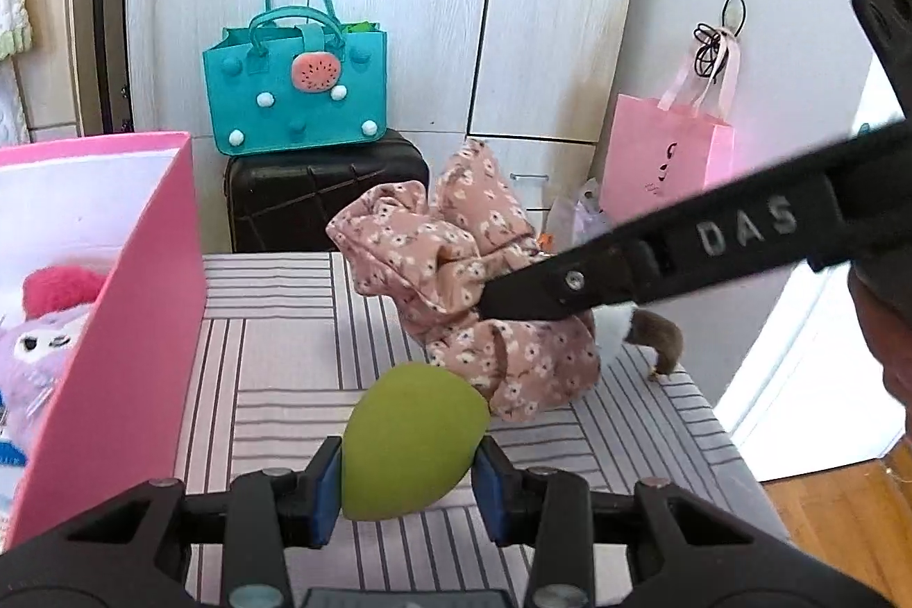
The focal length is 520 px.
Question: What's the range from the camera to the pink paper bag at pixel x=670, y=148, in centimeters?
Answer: 80 centimeters

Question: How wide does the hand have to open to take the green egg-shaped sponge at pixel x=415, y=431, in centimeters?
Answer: 4 centimeters

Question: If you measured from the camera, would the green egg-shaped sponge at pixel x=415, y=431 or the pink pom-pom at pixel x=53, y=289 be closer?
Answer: the green egg-shaped sponge

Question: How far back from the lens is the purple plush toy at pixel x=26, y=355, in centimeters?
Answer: 19 centimeters

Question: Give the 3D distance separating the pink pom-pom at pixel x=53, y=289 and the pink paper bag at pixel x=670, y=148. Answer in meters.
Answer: 0.92 meters

